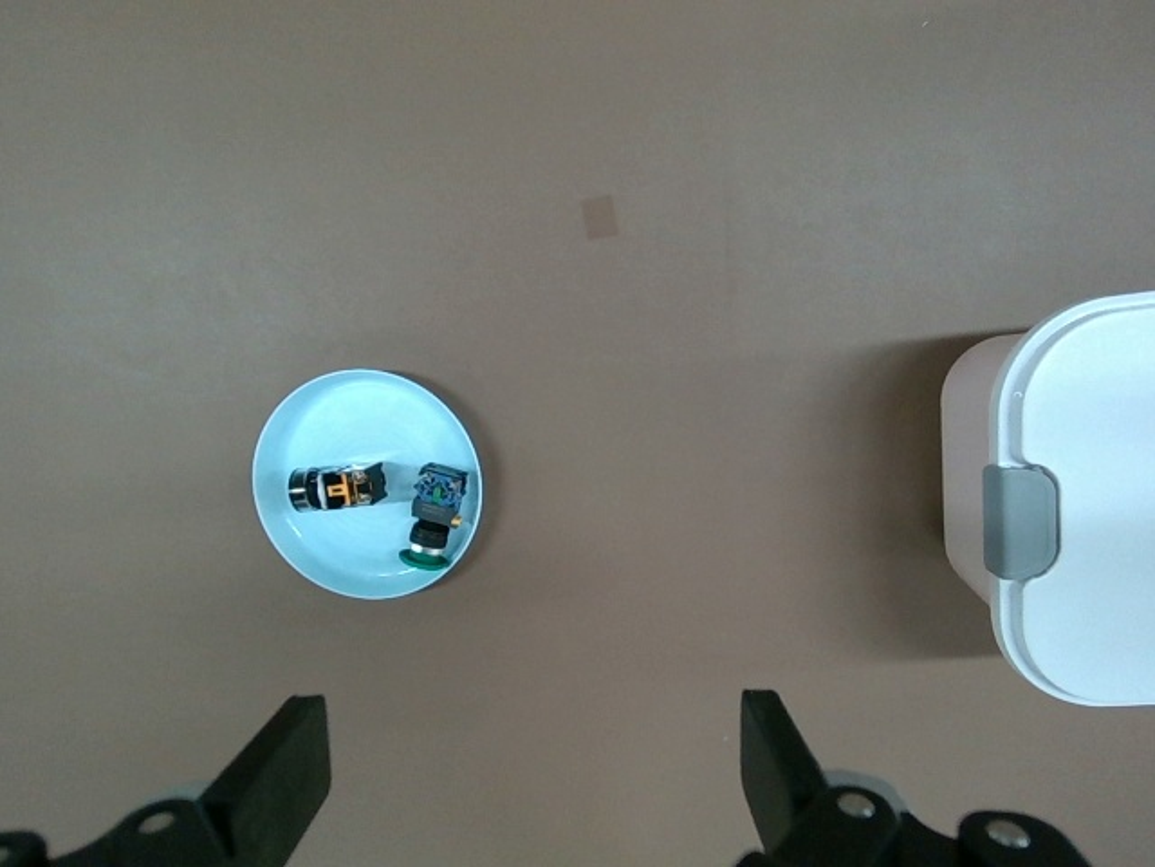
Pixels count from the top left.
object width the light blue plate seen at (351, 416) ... 7.2 inches
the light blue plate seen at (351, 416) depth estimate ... 22.0 inches
